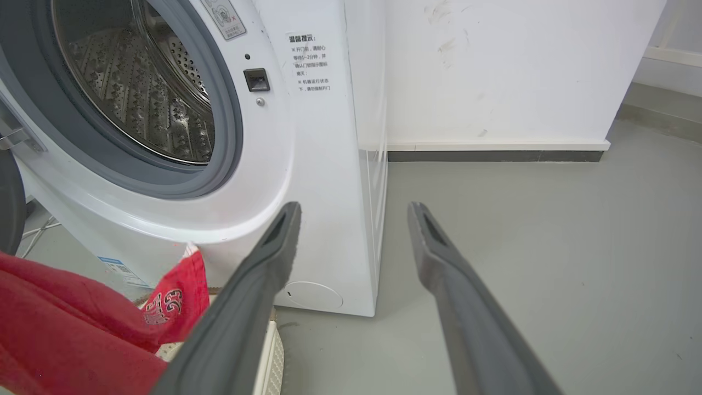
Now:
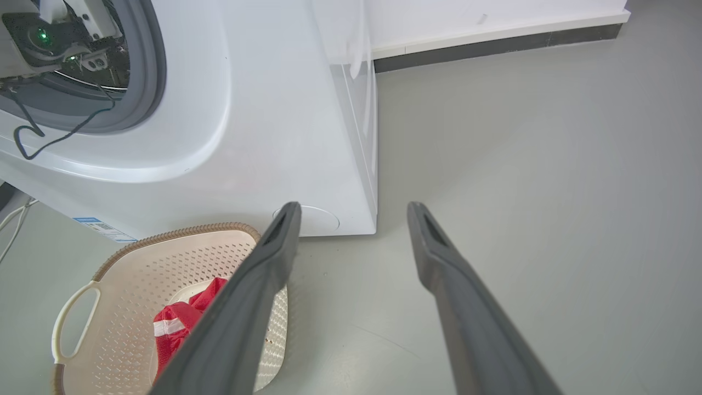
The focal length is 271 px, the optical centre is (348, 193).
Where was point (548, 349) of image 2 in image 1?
out of view
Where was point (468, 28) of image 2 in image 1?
[471, 139]
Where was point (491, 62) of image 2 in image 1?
[489, 168]
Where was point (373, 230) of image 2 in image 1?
[372, 313]
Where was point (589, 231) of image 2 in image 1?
[570, 340]
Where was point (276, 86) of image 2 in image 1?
[320, 195]
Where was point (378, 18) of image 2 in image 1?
[396, 121]
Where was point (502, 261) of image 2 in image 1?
hidden
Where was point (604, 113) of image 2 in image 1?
[586, 229]
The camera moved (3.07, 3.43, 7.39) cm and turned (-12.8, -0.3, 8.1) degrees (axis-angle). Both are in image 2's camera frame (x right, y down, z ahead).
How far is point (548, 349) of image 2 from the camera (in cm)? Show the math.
Match in image 1: out of view, so can't triangulate
Depth by eye: about 36.7 cm
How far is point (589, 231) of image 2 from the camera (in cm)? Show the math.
Match in image 1: (570, 340)
Lens distortion: too large to triangulate
Depth by eye: about 44.6 cm
